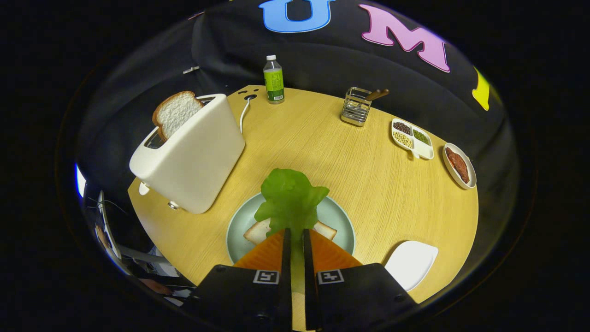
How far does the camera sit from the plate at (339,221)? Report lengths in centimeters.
Close to 23.0 cm.
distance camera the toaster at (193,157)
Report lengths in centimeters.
Roughly 19.1 cm.
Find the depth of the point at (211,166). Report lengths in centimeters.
Around 23.8 cm.
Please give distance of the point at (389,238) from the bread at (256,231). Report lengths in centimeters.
Looks like 23.5 cm.
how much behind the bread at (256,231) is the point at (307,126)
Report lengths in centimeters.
By about 21.2 cm.
